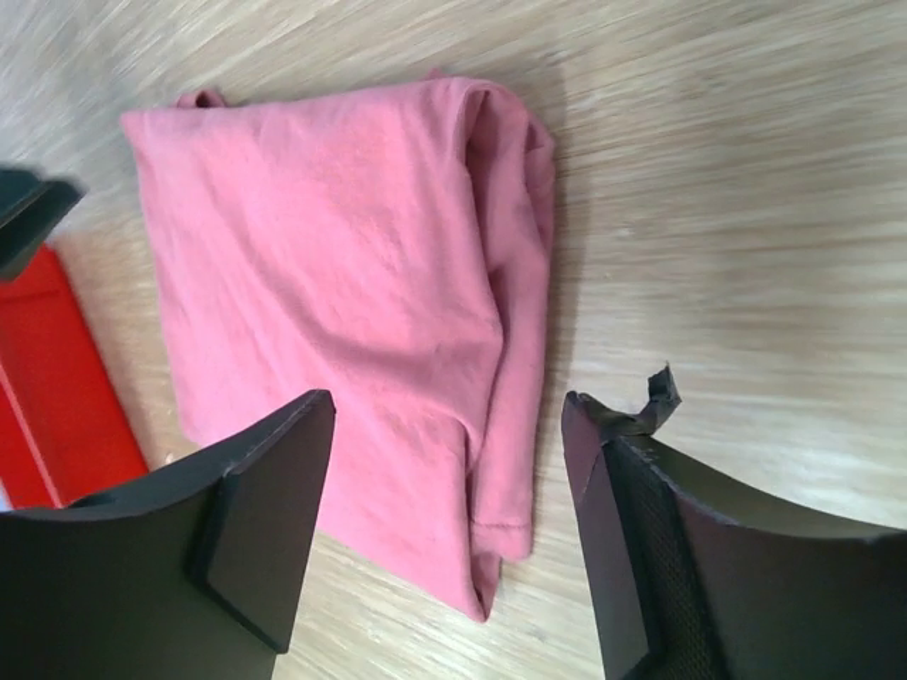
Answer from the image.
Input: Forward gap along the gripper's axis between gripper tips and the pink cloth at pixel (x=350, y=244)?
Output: 7.8 cm
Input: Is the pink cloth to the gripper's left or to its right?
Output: left
